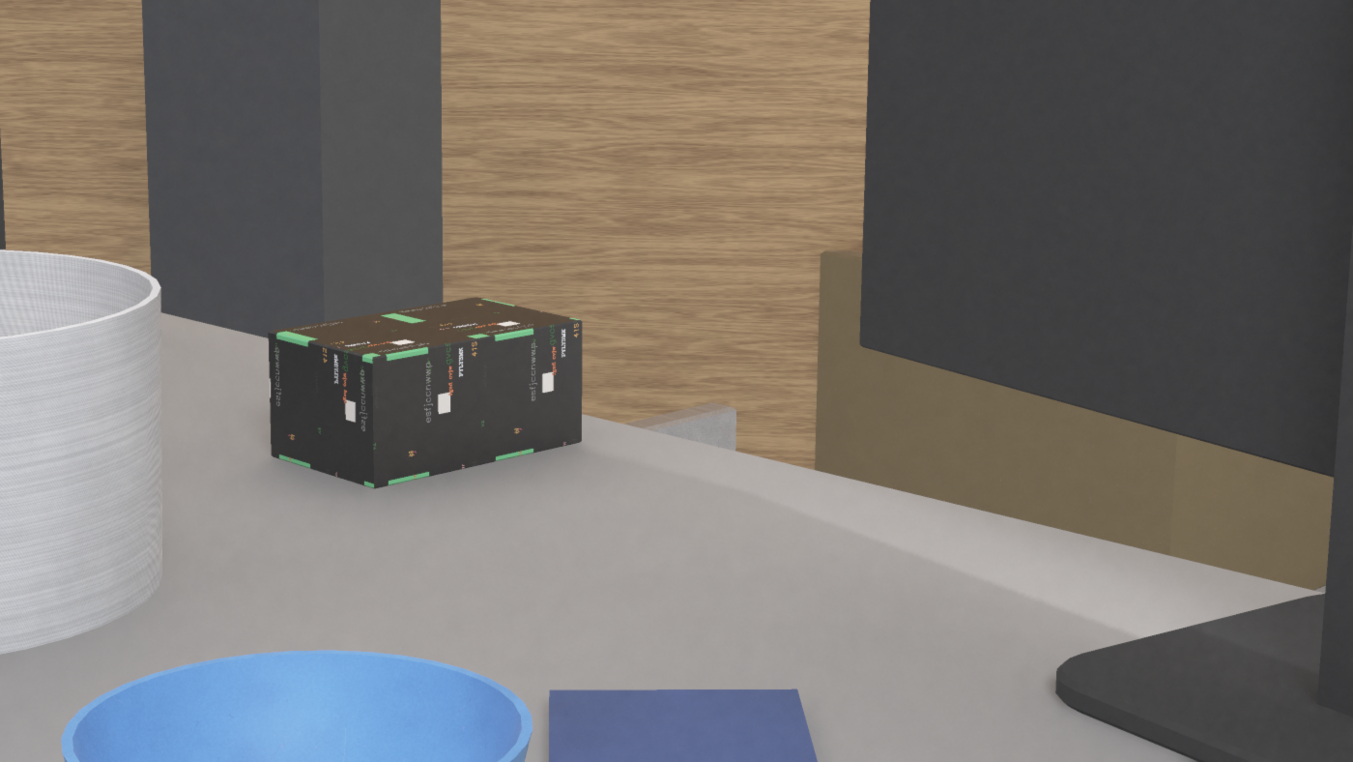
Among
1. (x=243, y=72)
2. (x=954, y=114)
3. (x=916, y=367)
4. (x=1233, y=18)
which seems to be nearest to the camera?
(x=1233, y=18)

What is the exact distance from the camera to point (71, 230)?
3542mm

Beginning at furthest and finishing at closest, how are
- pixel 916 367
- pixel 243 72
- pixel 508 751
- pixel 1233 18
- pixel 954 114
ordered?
pixel 916 367
pixel 243 72
pixel 954 114
pixel 1233 18
pixel 508 751

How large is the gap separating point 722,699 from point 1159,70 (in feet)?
0.897

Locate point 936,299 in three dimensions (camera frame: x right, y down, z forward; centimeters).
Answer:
(10.5, -3.3, 99.9)

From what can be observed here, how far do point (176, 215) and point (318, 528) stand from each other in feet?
5.943

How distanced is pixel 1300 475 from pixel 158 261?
1.588m

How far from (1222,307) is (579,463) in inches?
14.75

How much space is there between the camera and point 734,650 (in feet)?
2.963

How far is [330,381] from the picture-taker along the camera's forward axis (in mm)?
1121

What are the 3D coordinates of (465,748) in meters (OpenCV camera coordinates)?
(-0.062, 0.108, 0.728)

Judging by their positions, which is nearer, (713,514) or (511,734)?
(511,734)

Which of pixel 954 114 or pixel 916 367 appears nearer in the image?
pixel 954 114

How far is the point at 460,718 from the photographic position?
0.733m

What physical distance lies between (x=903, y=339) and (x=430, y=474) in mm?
241

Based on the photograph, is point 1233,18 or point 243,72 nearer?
point 1233,18

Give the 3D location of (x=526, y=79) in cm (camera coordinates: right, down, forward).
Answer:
(-21.0, -42.2, 348.0)

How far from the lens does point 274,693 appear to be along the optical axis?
74.7cm

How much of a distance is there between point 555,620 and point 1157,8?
31.4cm

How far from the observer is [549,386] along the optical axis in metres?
1.175

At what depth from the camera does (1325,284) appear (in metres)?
0.837

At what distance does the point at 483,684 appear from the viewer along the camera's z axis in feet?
2.386

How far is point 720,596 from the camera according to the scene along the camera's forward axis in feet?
3.167
